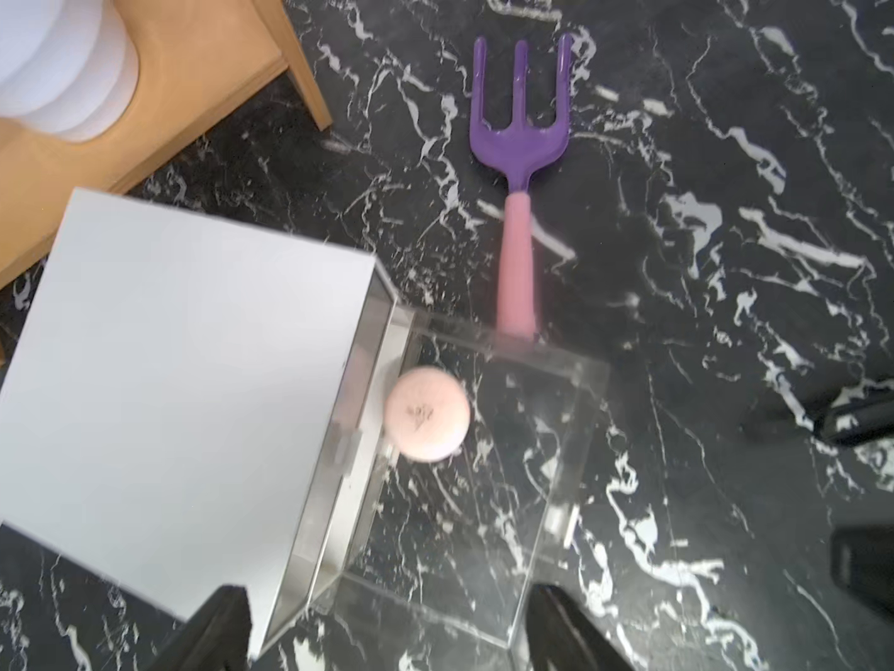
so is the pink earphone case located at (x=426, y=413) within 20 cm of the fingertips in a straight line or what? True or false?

true

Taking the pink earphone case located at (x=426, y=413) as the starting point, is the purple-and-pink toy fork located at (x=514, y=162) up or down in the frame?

up

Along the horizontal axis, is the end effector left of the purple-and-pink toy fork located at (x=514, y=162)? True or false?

true

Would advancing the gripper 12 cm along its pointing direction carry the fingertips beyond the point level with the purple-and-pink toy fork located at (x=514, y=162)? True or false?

false

